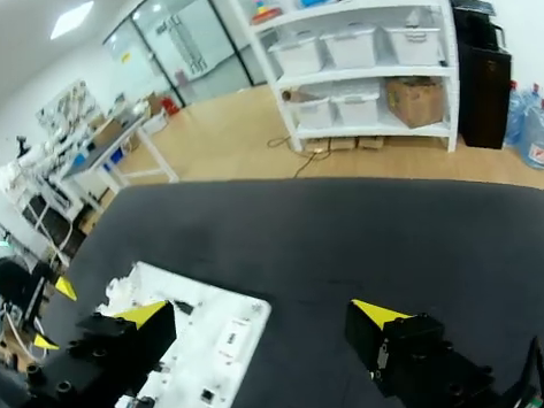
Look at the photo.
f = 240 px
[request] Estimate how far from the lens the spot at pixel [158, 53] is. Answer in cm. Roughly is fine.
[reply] Along the camera's viewing axis, the spot at pixel [158, 53] is 282 cm out.
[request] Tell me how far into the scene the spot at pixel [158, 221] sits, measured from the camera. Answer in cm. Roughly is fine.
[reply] The spot at pixel [158, 221] sits 50 cm from the camera.
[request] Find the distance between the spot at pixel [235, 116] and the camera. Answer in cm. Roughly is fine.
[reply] Measured from the camera, the spot at pixel [235, 116] is 259 cm away.
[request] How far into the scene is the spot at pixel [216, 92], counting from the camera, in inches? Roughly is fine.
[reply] Measured from the camera, the spot at pixel [216, 92] is 130 in away.
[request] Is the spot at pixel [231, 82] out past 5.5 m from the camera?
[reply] Nope.
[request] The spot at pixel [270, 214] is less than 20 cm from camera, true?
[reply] Nope.
